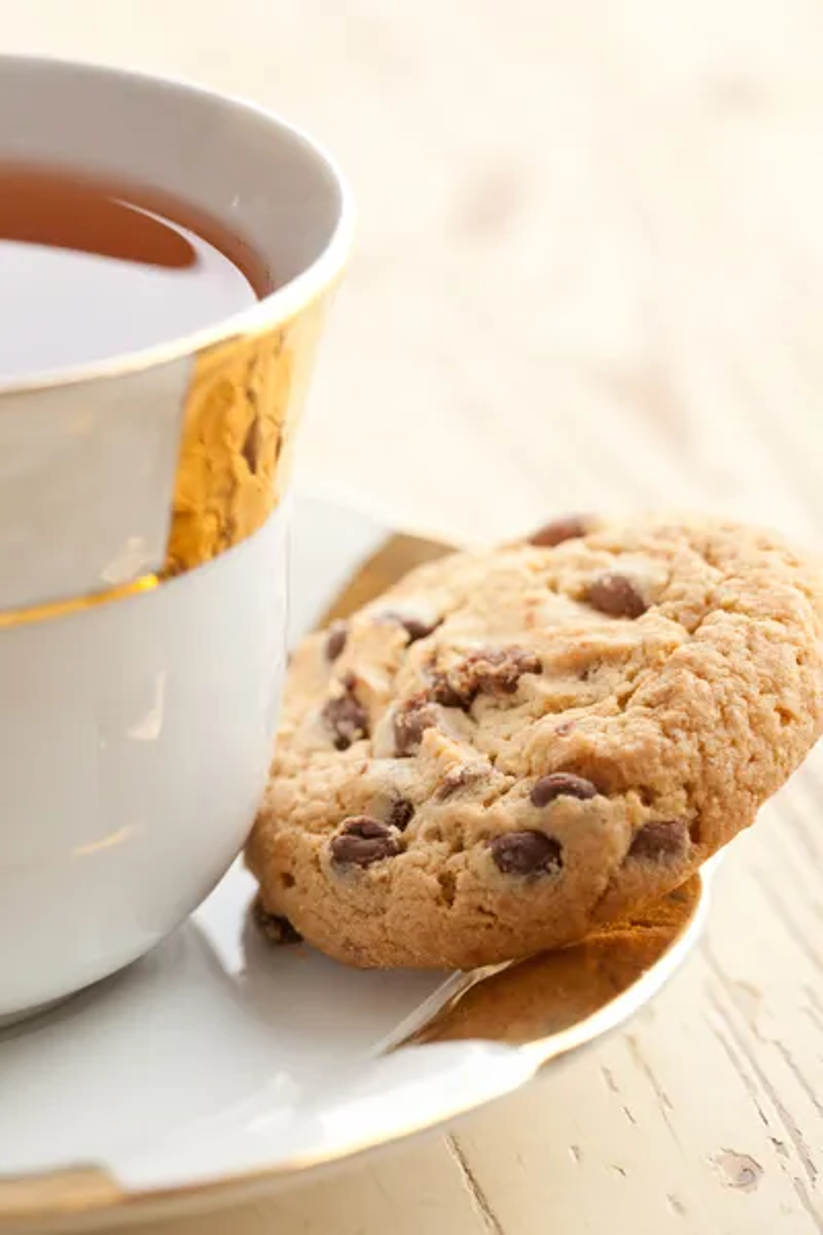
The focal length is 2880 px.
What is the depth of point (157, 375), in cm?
26.3
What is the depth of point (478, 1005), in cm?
28.9
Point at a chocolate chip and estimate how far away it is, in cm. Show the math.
Position in the image: (484, 676)
Edge pixels: (433, 694), (538, 657)
Span in pixels = sqrt((538 - 433)^2 + (694 - 657)^2) = 111 px
Actual span: about 1.2 cm
Depth = focal length * actual span / span in pixels = 2880 * 1.2 / 111 = 31.1 cm
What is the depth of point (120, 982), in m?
0.305
